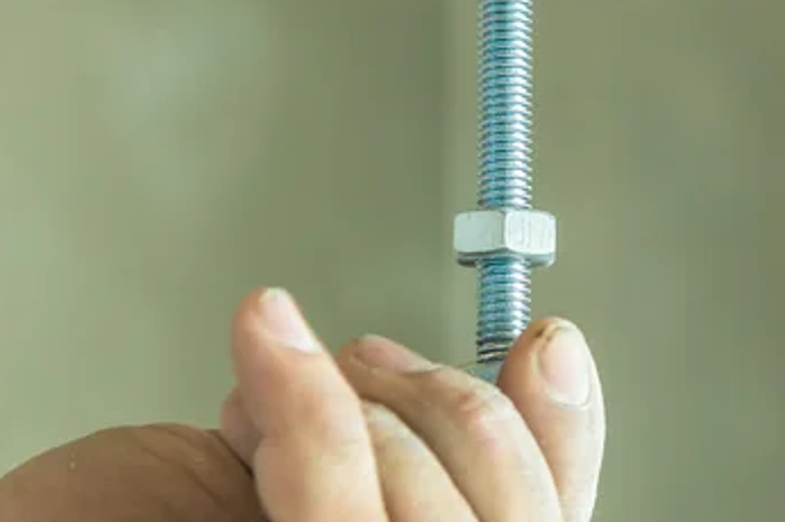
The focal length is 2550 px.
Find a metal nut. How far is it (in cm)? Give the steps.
Position in the image: (507, 237)
Edges: (457, 234), (556, 237)
Size in pixels = sqrt((556 - 457)**2 + (237 - 234)**2) = 99 px
Real size ~ 1.8 cm
Depth = focal length * real size / size in pixels = 2550 * 1.8 / 99 = 46.4 cm
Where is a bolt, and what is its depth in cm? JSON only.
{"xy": [502, 162], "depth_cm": 47.2}
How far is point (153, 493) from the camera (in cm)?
49.4
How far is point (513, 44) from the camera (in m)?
0.472
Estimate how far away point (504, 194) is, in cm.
47.2
